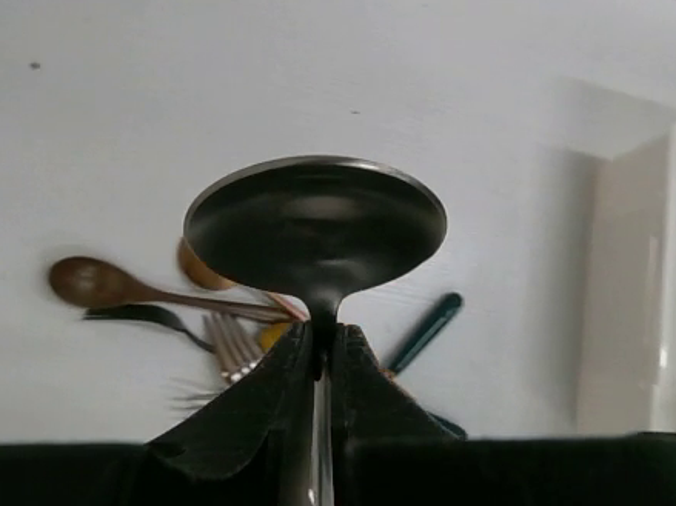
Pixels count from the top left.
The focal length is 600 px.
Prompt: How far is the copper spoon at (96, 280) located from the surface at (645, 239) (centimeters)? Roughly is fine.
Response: 40cm

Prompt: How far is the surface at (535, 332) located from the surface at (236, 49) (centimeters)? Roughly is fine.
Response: 33cm

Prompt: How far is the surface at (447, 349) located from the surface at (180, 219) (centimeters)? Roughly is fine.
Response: 23cm

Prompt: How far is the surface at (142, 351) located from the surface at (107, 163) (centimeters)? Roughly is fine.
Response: 13cm

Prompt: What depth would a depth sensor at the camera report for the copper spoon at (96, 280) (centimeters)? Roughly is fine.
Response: 38cm

